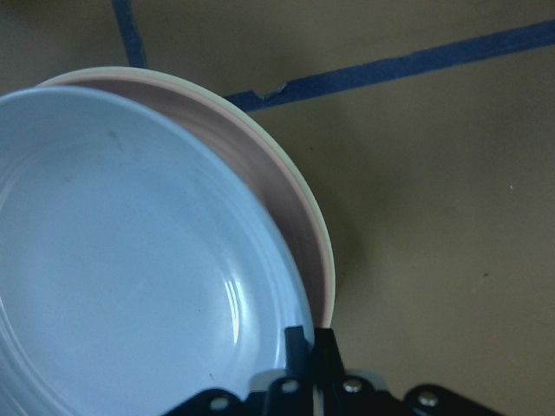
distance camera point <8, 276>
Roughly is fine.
212 mm
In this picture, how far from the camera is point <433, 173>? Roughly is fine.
195 mm
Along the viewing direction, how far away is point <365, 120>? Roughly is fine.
192 mm
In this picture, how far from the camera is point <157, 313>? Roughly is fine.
216 mm
